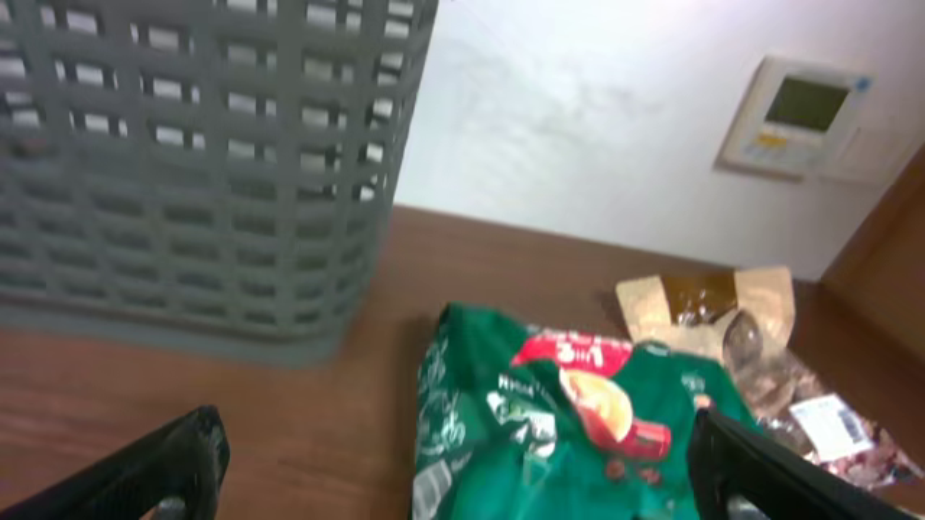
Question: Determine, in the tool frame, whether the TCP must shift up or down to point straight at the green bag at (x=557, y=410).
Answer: Down

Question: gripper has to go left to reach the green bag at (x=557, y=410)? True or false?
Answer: False

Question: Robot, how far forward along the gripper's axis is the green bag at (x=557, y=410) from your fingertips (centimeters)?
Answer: About 13.0 centimeters

